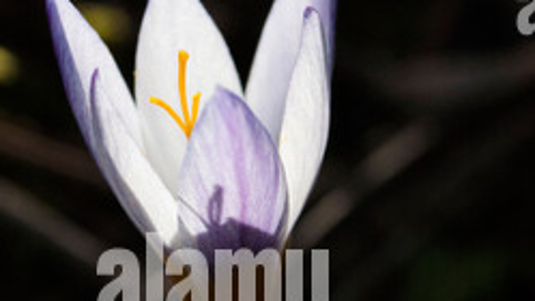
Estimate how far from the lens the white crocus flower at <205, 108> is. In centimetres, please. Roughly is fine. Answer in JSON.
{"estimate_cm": 22}
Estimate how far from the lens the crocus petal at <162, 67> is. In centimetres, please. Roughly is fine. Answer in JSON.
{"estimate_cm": 25}
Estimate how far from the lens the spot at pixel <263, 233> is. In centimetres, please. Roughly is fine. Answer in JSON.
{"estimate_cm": 23}
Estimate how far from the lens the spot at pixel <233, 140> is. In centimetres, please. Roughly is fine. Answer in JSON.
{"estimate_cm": 22}
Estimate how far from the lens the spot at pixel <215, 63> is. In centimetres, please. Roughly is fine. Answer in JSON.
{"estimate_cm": 25}
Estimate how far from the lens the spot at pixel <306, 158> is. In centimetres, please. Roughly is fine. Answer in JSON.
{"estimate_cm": 23}
